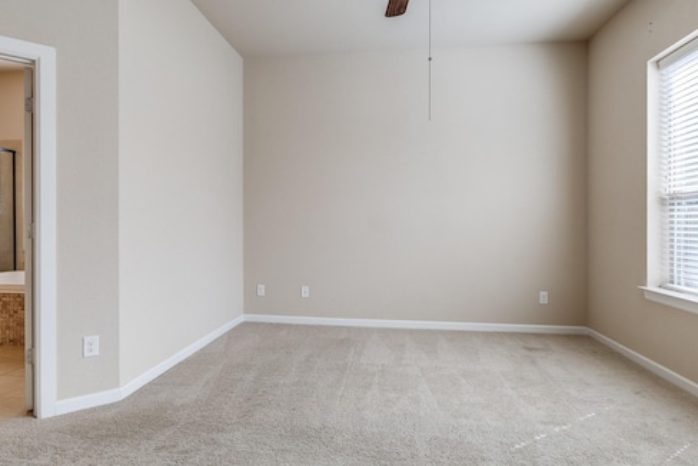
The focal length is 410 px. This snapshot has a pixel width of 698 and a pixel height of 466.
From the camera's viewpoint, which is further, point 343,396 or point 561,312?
point 561,312

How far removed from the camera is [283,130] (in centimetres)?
427

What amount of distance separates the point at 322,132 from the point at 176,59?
5.29 ft

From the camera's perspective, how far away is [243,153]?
4329 mm

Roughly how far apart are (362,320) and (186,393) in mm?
2057

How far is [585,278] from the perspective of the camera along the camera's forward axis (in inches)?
159

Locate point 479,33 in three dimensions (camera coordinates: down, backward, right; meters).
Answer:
(-1.84, -3.74, 1.20)

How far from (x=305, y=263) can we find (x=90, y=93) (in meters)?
2.53

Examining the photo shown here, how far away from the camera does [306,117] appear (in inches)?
167

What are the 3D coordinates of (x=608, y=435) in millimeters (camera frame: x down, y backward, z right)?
(1019, -2124, 1305)

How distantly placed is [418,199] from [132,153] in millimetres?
2656

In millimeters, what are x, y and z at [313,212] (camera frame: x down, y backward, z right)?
(-221, -4266, -375)

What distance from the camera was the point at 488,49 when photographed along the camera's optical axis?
4.03 m

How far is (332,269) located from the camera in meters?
4.27

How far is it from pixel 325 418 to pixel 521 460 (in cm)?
98

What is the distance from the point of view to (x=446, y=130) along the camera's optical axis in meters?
4.10

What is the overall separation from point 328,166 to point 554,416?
9.52ft

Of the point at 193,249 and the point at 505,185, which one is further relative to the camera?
the point at 505,185

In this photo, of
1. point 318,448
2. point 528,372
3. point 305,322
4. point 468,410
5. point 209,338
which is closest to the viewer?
point 318,448

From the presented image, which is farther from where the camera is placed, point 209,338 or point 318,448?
point 209,338

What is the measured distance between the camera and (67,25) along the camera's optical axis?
7.21 feet

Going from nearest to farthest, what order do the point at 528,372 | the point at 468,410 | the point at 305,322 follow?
the point at 468,410
the point at 528,372
the point at 305,322

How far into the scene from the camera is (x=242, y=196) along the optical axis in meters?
4.34
